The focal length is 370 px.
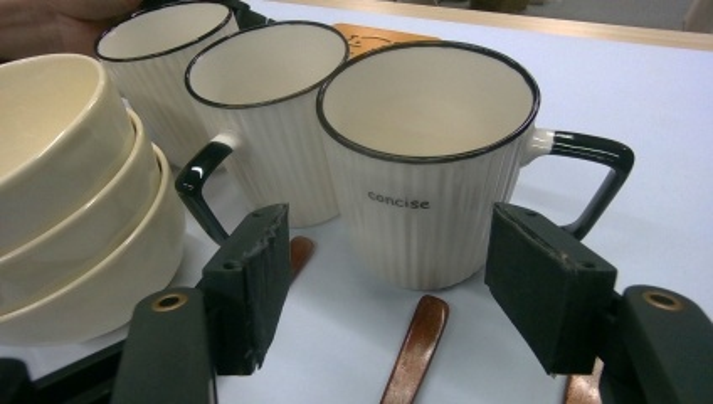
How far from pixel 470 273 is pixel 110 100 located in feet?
0.598

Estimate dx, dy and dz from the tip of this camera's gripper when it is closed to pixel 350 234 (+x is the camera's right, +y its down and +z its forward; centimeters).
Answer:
(-1.2, 0.7, 7.3)

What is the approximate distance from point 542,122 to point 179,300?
0.930ft

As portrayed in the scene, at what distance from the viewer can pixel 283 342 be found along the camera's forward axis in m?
0.185

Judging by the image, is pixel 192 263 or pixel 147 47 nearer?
pixel 192 263

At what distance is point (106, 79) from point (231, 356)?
14.0cm

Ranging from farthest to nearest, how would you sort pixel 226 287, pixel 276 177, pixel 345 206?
1. pixel 276 177
2. pixel 345 206
3. pixel 226 287

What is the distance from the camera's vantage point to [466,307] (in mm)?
187

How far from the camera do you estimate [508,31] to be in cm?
37.5

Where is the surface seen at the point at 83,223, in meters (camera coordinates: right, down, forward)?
(-0.105, 0.007, 0.140)

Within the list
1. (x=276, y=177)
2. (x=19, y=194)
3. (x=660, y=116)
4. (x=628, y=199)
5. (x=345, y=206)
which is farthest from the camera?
(x=660, y=116)

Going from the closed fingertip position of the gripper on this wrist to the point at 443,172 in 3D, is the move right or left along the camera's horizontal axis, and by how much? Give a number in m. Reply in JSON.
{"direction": "right", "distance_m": 0.021}

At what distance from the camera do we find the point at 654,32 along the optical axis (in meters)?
0.384

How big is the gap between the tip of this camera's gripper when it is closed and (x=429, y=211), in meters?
0.035

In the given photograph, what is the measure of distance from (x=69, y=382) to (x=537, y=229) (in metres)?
0.095

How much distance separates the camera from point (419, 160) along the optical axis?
0.123 m

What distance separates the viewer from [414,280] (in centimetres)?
18.2

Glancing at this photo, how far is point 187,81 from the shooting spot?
0.180 m

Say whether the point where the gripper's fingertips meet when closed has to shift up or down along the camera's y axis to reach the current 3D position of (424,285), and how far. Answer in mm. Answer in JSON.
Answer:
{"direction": "down", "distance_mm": 33}

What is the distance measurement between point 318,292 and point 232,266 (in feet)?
0.445

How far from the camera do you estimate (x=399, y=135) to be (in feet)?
0.692

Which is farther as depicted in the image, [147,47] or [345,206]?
[147,47]

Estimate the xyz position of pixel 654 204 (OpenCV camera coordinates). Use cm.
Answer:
(17.8, 0.0, 21.5)

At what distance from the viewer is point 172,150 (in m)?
0.262

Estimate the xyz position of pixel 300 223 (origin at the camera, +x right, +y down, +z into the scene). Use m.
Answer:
(-0.034, 0.012, 0.223)

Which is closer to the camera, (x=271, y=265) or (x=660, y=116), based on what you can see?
(x=271, y=265)

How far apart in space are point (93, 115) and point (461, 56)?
0.518 feet
